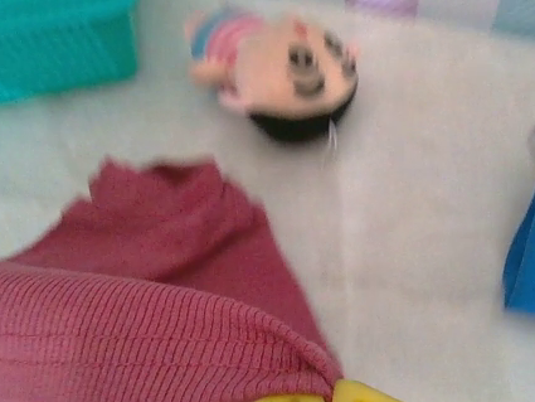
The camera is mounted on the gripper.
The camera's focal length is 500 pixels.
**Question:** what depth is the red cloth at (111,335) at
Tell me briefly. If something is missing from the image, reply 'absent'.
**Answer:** The estimated depth of the red cloth at (111,335) from the camera is 9.6cm.

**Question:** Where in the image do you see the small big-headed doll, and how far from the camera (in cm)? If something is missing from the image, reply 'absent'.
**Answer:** (282,64), 41.1cm

